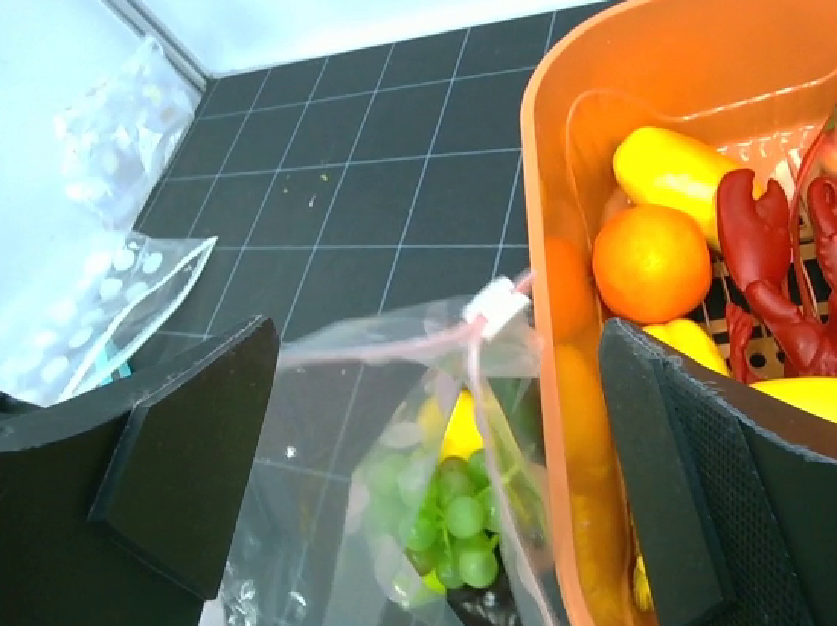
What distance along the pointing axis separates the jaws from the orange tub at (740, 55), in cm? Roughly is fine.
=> 27cm ahead.
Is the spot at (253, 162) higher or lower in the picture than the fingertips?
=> In the picture, the spot at (253, 162) appears higher than the fingertips.
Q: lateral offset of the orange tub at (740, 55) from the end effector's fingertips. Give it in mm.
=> 194mm right, more or less.
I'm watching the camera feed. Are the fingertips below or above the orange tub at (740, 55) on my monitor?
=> The fingertips appear below the orange tub at (740, 55) in the picture.
